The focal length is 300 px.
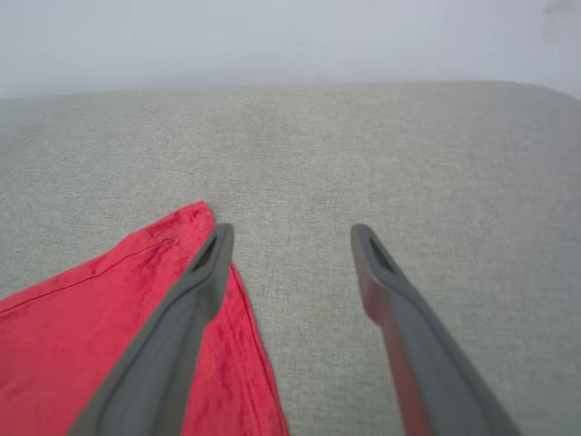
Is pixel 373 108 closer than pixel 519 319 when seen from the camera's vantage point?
No

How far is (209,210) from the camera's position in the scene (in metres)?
0.257

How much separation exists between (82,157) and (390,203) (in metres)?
0.338

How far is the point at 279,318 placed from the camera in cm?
20.8

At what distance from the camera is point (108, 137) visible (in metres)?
0.348

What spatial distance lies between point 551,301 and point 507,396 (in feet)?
0.252

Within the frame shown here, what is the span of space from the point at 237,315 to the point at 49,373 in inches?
5.48

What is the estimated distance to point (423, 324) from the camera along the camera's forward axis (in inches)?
2.77

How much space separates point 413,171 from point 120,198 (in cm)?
28.1

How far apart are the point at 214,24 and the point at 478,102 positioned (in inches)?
16.98

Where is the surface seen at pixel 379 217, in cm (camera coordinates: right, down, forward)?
(7.3, -0.1, 24.7)

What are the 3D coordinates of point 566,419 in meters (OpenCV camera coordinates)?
(0.161, 0.118, 0.165)

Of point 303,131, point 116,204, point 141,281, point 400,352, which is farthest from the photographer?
point 303,131

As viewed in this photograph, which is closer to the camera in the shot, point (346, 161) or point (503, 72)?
point (346, 161)

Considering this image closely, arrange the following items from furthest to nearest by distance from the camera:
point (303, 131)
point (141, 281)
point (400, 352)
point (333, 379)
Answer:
point (303, 131) → point (141, 281) → point (333, 379) → point (400, 352)

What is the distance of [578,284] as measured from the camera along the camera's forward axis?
0.678 feet

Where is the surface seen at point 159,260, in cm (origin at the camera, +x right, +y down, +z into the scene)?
(-10.6, 3.4, 23.7)

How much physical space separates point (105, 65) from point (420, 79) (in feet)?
2.033

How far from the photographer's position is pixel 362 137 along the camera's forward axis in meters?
0.306

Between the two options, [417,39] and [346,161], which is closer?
[346,161]

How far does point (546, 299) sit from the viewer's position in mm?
203

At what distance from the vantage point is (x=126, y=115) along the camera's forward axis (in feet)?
1.240

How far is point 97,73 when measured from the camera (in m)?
0.599
